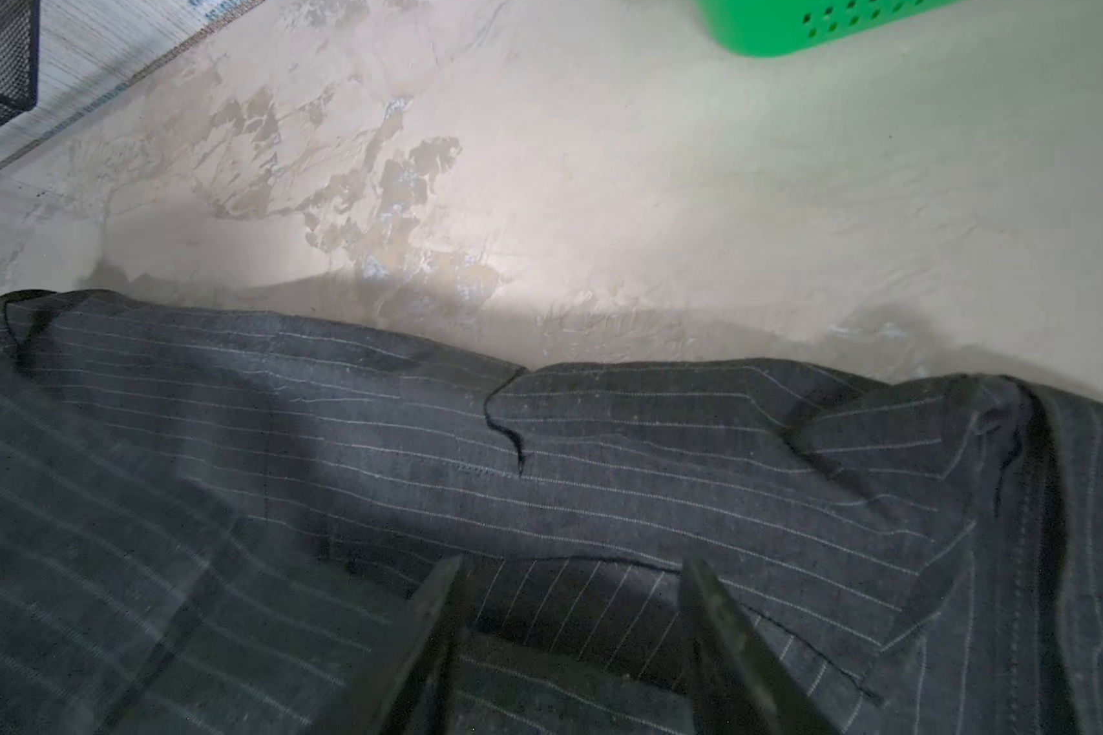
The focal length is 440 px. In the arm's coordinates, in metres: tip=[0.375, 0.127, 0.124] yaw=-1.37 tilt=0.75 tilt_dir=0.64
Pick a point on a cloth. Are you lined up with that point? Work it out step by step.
Cloth: pixel (930, 529)
Spot straight below the gripper: (654, 516)
Gap right in the image ≈ 0.093 m
Gap up in the image ≈ 0.001 m
Image right, in the arm's axes = (cos(yaw), sin(yaw)) = (cos(-1.37), sin(-1.37)) = (0.199, -0.980)
Image up, in the arm's axes = (-sin(yaw), cos(yaw)) = (0.980, 0.199)
Move = gap right × image right + gap up × image up = 0.093 × (0.199, -0.980) + 0.001 × (0.980, 0.199) = (0.019, -0.091) m
Goal = tip + move = (0.375, 0.127) + (0.019, -0.091) = (0.394, 0.036) m
Distance to move = √(0.019² + (-0.091)²) = 0.093 m
Lined up (within 0.02 m)? 0.093 ≥ 0.02, so no
